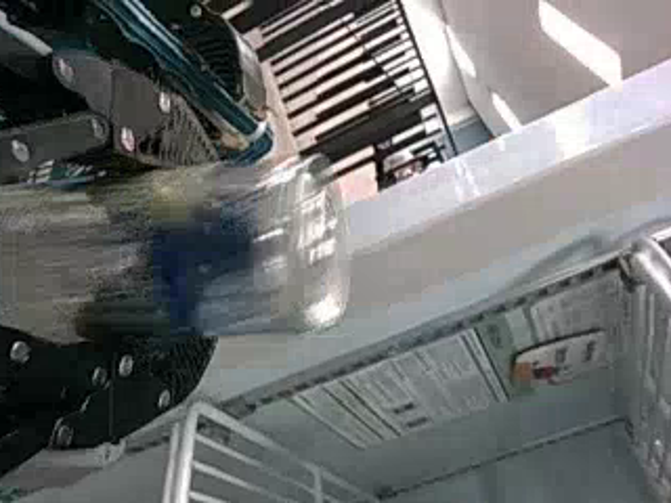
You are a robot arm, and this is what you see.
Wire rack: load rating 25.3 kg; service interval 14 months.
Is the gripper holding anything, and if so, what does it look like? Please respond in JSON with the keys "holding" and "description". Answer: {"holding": true, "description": "a shiny, transparent-looking, rounded object with a dark blue patch, blurred by motion"}
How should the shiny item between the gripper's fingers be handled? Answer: Grip gently; avoid crushing it.
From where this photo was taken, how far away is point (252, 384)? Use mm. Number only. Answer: 310
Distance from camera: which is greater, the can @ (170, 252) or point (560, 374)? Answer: point (560, 374)
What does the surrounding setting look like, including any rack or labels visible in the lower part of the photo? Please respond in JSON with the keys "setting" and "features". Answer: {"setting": "a white or grey appliance-like or bin-like enclosure with an open interior", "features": ["white wire rack or basket", "printed labels on an inner wall"]}
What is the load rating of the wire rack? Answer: 25.3 kg
